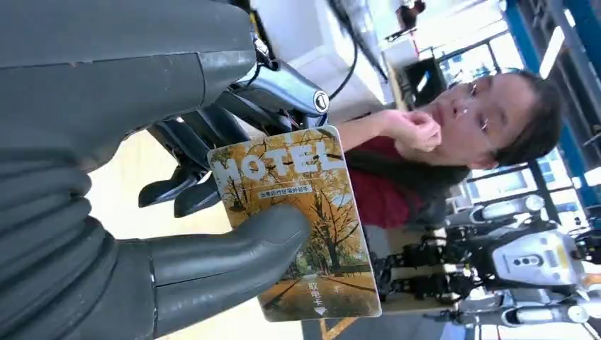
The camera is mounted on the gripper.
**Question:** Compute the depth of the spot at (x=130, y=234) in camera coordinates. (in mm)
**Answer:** The distance from the camera to the spot at (x=130, y=234) is 386 mm.

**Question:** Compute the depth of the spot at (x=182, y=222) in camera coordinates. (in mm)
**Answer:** The distance from the camera to the spot at (x=182, y=222) is 462 mm.

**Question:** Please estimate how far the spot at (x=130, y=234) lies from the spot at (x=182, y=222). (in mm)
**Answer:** The estimated distance from the spot at (x=182, y=222) to the spot at (x=130, y=234) is 84 mm.

